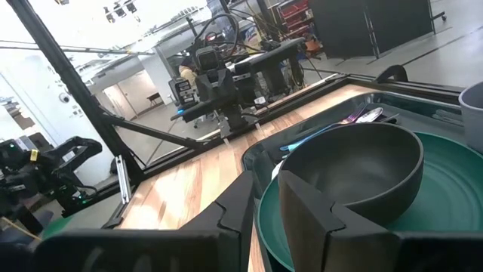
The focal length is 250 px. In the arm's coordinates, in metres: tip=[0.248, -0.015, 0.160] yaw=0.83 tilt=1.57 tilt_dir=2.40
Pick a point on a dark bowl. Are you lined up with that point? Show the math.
Dark bowl: pixel (359, 162)
Spot straight below the gripper: below the picture
Offset right in the picture ≈ 0.099 m
Offset up in the picture ≈ 0.196 m
Picture right, in the arm's axes = (cos(yaw), sin(yaw)) = (cos(0.83), sin(0.83)) = (0.675, 0.738)
Picture up, in the arm's axes = (-sin(yaw), cos(yaw)) = (-0.738, 0.675)
Move = offset right · picture right + offset up · picture up = 0.099 · (0.675, 0.738) + 0.196 · (-0.738, 0.675) = (-0.078, 0.205) m
Target = tip + move = (0.248, -0.015) + (-0.078, 0.205) = (0.170, 0.190) m
Distance to move = √((-0.078)² + 0.205²) = 0.219 m
Lined up (within 0.02 m)? 0.219 ≥ 0.02, so no
